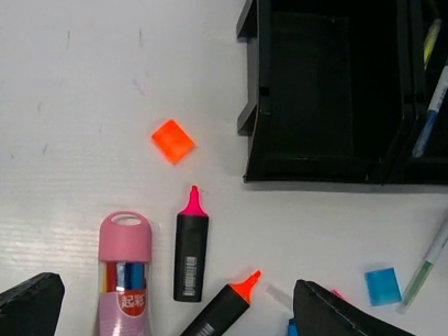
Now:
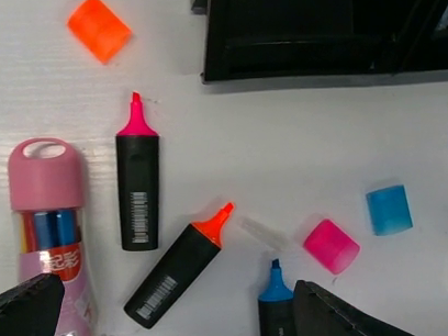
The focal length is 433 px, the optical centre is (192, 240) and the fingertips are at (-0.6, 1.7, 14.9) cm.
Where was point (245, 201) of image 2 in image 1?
[270, 271]
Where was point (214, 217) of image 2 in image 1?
[246, 281]
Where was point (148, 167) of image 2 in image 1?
[199, 238]
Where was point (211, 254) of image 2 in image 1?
[242, 309]
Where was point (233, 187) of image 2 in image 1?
[261, 260]
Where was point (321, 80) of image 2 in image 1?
[330, 186]
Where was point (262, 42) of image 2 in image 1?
[289, 157]
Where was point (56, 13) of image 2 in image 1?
[144, 129]
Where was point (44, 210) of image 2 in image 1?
[123, 261]
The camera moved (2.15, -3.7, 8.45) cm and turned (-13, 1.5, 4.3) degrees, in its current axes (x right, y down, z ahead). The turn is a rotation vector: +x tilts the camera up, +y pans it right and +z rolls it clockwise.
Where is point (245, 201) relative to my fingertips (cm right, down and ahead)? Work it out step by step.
Same point in image 1: (270, 271)
Lens distortion: small
Corrected for the turn = (270, 271) rotated by (13, -1.5, -4.3) degrees = (258, 167)
Shift in y = 167 - 201 = -34 px
Pixels from centre = 167 - 240 = -73 px
Depth = (focal length · move down - pixels from centre · move ahead) / shift = (433 · (-3.7) - (-73) · 8.45) / (-34) = (-1602.1 - (-616.85)) / (-34) = -985.25 / (-34) = 29.0 cm
Right of the camera = (x - centre x) · depth / focal length = (245 - 192) · 29.0 / 433 = 3.5 cm
Down from the camera = (y - centre y) · depth / focal length = (201 - 240) · 29.0 / 433 = -2.6 cm
From the fingertips = (right, down, depth) - fingertips = (3.5, -2.6, 29.0) - (-0.6, 1.7, 14.9) = (4.1, -4.3, 14.1) cm
Between the fingers? no
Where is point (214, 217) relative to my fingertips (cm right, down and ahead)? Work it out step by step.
Same point in image 1: (246, 281)
Lens distortion: small
Corrected for the turn = (246, 281) rotated by (13, -1.5, -4.3) degrees = (234, 179)
Shift in y = 179 - 217 = -38 px
Pixels from centre = 179 - 240 = -61 px
Depth = (focal length · move down - pixels from centre · move ahead) / shift = (433 · (-3.7) - (-61) · 8.45) / (-38) = (-1602.1 - (-515.45)) / (-38) = -1086.65 / (-38) = 28.6 cm
Right of the camera = (x - centre x) · depth / focal length = (214 - 192) · 28.6 / 433 = 1.5 cm
Down from the camera = (y - centre y) · depth / focal length = (217 - 240) · 28.6 / 433 = -1.5 cm
From the fingertips = (right, down, depth) - fingertips = (1.5, -1.5, 28.6) - (-0.6, 1.7, 14.9) = (2.1, -3.2, 13.7) cm
Between the fingers? no
